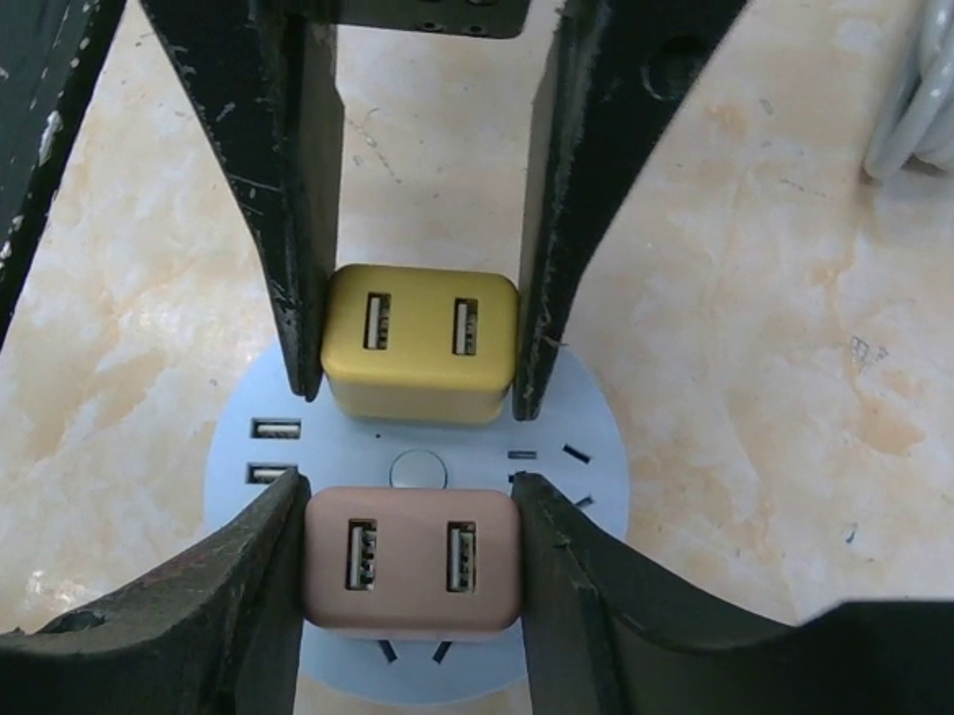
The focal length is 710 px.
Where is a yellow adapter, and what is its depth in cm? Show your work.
Position in the image: (421, 323)
Edges: (325, 338), (514, 350)
Span in the image = √((514 − 325)² + (350 − 338)²) = 189 px
Real span ≈ 3.8 cm
Depth = focal length × real span / span in the image = 710 × 3.8 / 189 = 14.3 cm
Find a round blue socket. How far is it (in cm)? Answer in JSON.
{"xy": [277, 429], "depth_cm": 18.5}
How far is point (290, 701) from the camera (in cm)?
12.3
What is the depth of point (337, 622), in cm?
12.4
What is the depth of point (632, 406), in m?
0.221
